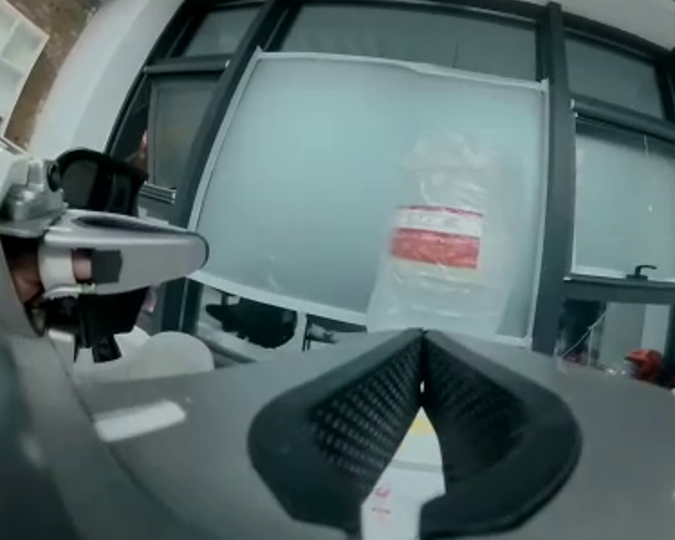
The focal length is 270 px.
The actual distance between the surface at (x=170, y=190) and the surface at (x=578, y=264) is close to 1.947m.
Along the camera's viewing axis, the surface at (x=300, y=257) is 1.223m out.
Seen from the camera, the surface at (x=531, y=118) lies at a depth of 0.876m.
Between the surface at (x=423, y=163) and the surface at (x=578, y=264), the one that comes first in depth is the surface at (x=423, y=163).
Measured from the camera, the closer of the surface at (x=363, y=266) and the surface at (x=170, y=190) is the surface at (x=363, y=266).
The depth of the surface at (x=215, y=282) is 1.346m.
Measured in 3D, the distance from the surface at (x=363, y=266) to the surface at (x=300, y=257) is 0.280m.
